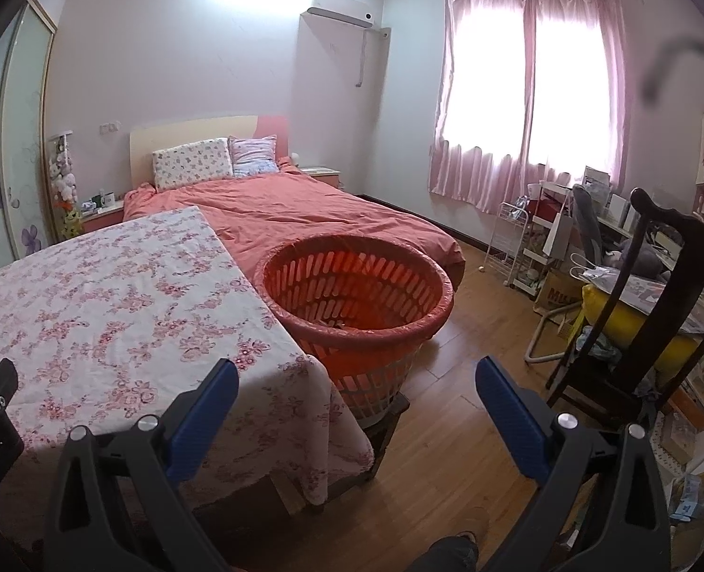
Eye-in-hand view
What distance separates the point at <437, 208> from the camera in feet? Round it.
9
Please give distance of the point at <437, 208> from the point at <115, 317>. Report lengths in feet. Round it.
9
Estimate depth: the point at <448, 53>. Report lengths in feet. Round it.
7
